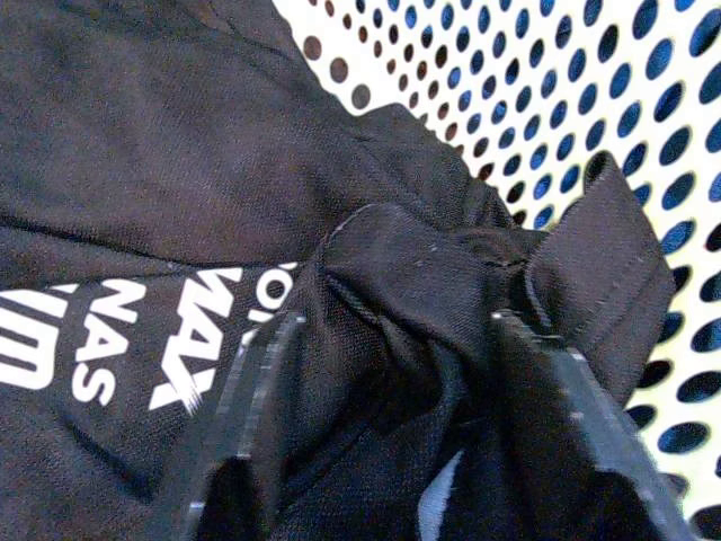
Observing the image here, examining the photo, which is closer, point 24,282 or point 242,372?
point 242,372

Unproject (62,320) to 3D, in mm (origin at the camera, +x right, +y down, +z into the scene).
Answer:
(-88, 15, 133)

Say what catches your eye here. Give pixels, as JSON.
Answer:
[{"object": "black garment", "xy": [170, 168]}]

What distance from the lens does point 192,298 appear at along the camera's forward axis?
0.451ft

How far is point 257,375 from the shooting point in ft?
0.263

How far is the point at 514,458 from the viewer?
92 millimetres

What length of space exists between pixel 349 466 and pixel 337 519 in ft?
0.040

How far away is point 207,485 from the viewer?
2.46 inches

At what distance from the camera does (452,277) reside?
117 mm

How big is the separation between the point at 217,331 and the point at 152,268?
31 millimetres

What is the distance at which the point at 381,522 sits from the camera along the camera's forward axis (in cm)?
10.3

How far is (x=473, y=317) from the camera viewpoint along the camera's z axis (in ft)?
0.371

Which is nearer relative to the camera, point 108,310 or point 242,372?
point 242,372

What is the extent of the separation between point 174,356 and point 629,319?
0.391 ft

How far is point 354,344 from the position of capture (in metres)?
0.119

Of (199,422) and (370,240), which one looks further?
(370,240)

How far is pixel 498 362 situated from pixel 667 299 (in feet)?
0.182

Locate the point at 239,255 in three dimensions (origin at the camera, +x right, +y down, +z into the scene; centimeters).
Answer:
(-3.9, -0.4, 14.7)
